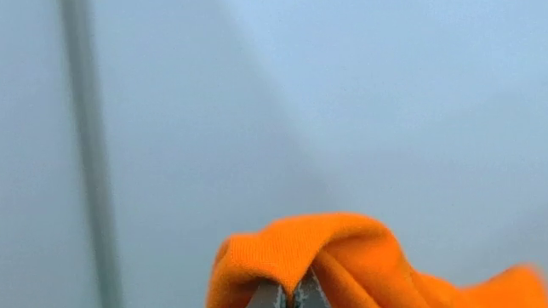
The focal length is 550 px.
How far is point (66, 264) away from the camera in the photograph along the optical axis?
0.746 metres

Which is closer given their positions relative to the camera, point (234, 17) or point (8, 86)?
point (8, 86)

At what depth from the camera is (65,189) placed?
2.411 feet

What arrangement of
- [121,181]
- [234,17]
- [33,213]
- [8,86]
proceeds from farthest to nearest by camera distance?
[121,181] > [234,17] > [33,213] > [8,86]

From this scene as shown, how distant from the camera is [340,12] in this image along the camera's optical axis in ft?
2.241

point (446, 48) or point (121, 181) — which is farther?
point (121, 181)

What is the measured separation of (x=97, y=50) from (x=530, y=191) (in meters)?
0.620

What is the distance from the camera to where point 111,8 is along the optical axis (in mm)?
708

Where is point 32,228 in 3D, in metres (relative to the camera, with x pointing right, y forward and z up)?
(-0.282, 0.649, -0.088)

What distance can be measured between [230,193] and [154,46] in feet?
0.760

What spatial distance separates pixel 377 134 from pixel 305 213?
0.163 m

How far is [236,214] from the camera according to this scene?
2.718ft

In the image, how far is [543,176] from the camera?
753 mm

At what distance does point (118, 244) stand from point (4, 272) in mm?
286

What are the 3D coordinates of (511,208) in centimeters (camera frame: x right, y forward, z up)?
(34.3, 78.0, -7.8)

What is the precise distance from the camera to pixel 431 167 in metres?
0.762

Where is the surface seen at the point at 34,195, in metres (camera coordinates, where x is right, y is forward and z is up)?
(-0.280, 0.653, -0.049)

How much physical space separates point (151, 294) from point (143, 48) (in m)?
0.416

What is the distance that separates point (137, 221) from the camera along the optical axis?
2.795 ft

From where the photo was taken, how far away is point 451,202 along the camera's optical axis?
785 mm

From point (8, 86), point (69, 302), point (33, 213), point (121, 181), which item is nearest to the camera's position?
point (8, 86)

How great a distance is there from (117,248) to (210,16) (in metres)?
0.398
